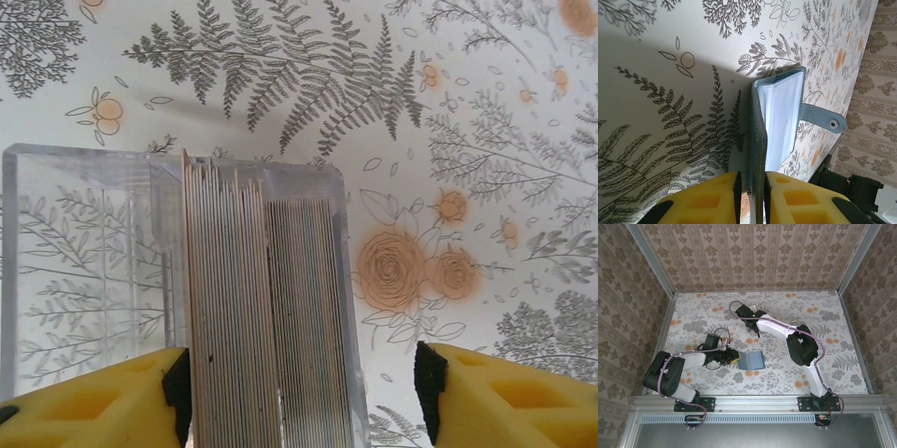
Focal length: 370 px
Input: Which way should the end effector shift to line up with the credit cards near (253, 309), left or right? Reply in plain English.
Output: In this image, the credit cards near (253, 309) sits on the gripper's left.
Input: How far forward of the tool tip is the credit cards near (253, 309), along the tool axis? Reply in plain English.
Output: The approach depth from the fingertips to the credit cards near (253, 309) is about 0.012 m.
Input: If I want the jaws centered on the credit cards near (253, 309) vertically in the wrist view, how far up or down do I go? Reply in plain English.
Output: Looking through the wrist camera, the vertical separation between the gripper's forward line and the credit cards near (253, 309) is 0.007 m up.
